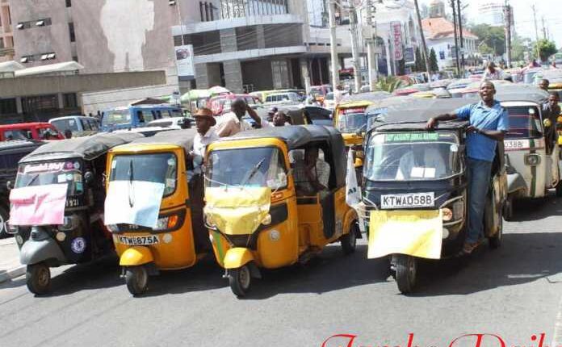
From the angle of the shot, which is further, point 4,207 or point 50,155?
point 4,207

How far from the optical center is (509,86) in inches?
631

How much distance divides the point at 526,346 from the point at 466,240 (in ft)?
9.11

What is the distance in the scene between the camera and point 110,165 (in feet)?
33.6

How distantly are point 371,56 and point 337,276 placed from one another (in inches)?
1480

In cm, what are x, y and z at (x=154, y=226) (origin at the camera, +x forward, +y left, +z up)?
(972, 157, -66)

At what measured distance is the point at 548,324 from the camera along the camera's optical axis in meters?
6.96

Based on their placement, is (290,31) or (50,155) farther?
(290,31)

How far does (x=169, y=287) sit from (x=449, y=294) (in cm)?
367

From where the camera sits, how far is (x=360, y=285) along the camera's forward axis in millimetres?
9125

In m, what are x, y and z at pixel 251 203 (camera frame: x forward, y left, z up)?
(9.09, 0.34, -0.35)

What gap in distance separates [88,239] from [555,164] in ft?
26.6

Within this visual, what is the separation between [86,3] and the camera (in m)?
66.7

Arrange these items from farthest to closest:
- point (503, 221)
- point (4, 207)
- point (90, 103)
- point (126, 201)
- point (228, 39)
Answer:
1. point (228, 39)
2. point (90, 103)
3. point (4, 207)
4. point (503, 221)
5. point (126, 201)

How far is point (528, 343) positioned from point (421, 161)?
2.87m

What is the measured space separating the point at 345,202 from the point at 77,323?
414 centimetres

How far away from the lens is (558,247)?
33.5ft

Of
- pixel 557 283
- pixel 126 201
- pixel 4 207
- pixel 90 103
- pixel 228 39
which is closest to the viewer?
pixel 557 283

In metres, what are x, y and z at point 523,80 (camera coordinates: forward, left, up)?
(30.86, -9.58, 3.68)

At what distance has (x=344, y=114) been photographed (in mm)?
20344

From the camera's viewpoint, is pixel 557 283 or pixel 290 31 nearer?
pixel 557 283

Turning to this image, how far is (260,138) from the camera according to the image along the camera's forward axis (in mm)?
9430

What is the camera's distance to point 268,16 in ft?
244
